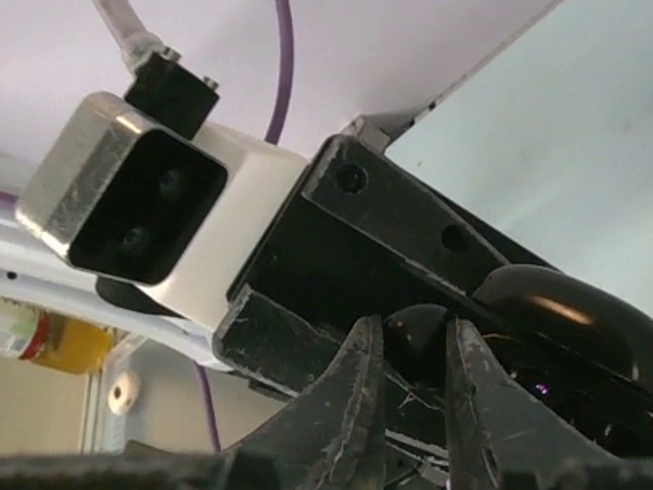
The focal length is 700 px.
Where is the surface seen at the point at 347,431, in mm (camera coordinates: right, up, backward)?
(3, -23, -87)

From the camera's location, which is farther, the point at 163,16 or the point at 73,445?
the point at 73,445

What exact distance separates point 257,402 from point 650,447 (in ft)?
2.000

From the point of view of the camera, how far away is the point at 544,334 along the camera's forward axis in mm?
143

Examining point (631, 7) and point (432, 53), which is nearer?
point (631, 7)

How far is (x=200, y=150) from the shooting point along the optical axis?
7.66 inches

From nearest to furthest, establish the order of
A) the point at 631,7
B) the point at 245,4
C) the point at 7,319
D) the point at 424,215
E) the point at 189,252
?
the point at 424,215 < the point at 189,252 < the point at 631,7 < the point at 245,4 < the point at 7,319

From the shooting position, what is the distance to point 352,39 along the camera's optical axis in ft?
2.315

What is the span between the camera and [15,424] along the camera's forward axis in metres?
1.204

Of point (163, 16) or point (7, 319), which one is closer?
point (163, 16)

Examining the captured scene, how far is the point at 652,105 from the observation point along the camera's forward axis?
491mm

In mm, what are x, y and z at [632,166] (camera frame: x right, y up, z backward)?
(224, 57, -482)

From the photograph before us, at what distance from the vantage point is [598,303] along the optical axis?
13.5 cm

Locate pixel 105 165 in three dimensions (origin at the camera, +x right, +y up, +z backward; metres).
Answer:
(-0.052, 0.019, -0.176)

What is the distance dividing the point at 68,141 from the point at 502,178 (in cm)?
45.3

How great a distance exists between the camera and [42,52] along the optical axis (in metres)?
0.696

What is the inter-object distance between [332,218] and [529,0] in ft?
1.899

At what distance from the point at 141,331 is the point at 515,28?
0.482 m

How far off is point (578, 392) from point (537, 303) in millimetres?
21

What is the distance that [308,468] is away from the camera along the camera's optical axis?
0.244 ft

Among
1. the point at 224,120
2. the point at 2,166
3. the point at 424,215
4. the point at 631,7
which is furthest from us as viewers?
the point at 224,120

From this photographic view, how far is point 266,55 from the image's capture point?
71.3 centimetres

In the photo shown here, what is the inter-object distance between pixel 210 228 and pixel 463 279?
76 millimetres
